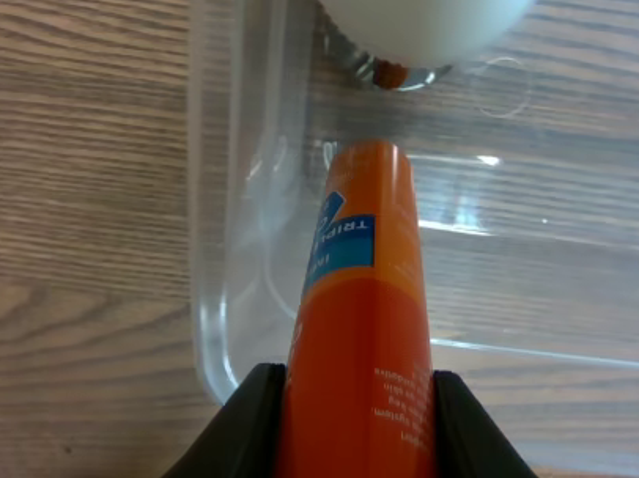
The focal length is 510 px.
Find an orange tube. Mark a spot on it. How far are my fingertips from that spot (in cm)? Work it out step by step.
Where the fingertips would meet: pixel (347, 393), depth ≈ 9.5 cm
Orange tube: pixel (356, 412), depth ≈ 7.3 cm
Ahead = object depth - fingertip depth = 7.3 - 9.5 = -2.2 cm
Right of the fingertips ≈ 0.2 cm
Down from the fingertips ≈ -0.5 cm
Total distance = √(ahead² + right² + down²) = √((-2.2)² + 0.2² + (-0.5)²) = 2.3 cm
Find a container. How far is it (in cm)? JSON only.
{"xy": [628, 145], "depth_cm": 18.4}
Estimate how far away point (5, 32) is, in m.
0.172
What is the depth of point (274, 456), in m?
0.077
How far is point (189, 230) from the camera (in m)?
0.200
